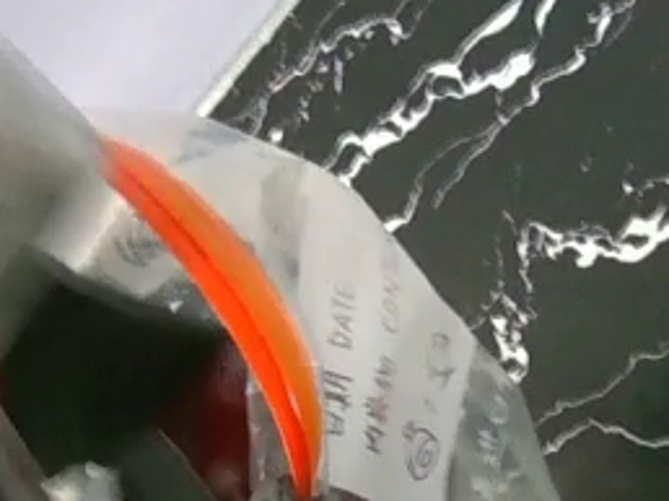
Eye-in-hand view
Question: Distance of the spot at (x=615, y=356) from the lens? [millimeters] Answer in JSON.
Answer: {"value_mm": 399}

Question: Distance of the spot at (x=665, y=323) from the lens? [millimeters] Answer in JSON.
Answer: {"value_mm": 393}

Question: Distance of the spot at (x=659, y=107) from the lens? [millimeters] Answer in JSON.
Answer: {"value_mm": 428}

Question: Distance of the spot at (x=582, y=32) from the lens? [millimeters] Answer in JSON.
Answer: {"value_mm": 461}

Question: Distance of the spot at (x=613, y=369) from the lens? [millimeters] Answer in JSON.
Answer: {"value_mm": 398}

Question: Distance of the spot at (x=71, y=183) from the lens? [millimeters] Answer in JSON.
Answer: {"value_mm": 137}

